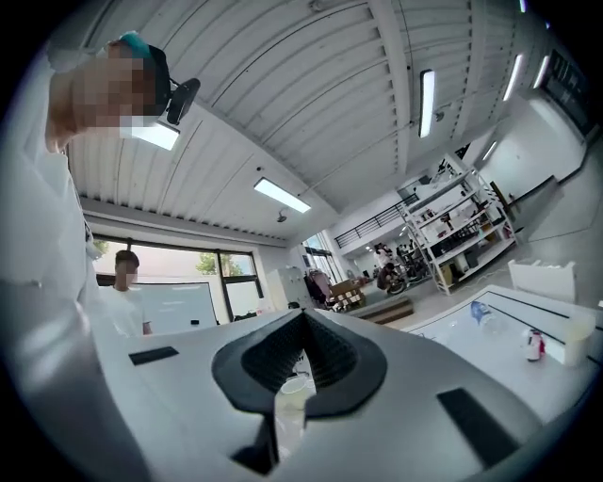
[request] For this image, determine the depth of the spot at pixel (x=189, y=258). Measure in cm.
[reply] 232.8
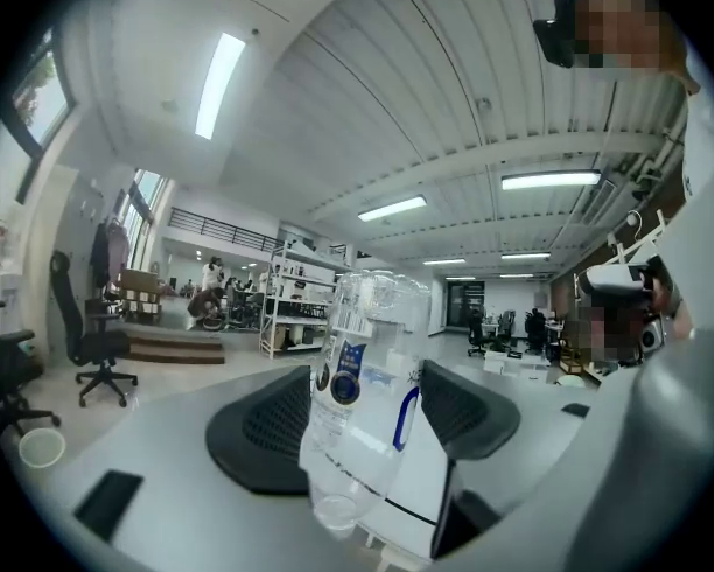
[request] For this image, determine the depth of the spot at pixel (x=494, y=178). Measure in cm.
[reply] 181.1
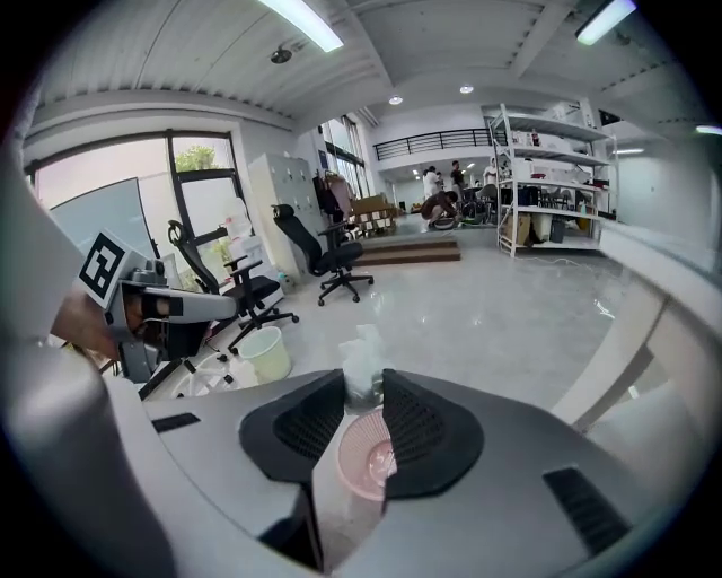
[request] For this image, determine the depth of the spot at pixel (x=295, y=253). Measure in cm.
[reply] 227.6
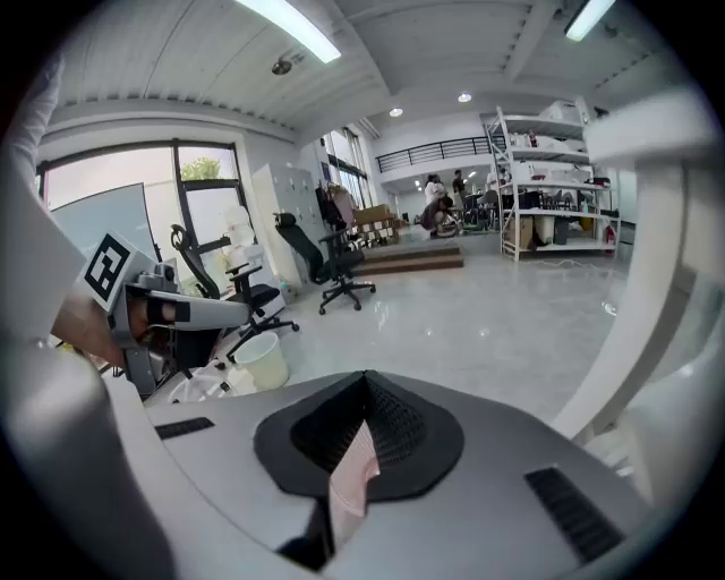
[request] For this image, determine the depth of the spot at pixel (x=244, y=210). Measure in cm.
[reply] 160.8
